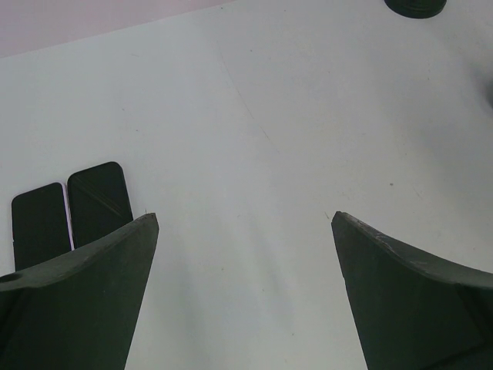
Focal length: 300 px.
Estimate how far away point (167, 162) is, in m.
0.446
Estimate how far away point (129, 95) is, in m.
0.506
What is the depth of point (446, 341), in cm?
6.7
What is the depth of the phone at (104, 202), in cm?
39.2
